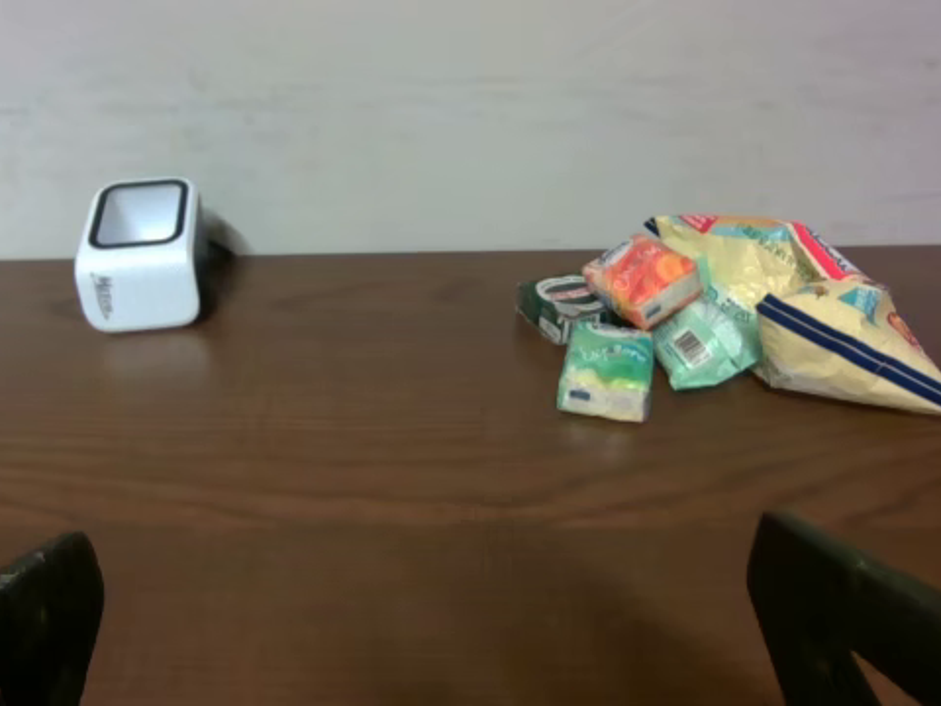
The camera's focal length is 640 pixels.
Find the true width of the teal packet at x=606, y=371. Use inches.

2.0

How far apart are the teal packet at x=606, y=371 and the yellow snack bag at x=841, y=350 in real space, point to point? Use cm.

13.9

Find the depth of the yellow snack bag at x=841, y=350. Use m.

0.374

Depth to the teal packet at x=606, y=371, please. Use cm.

38.3

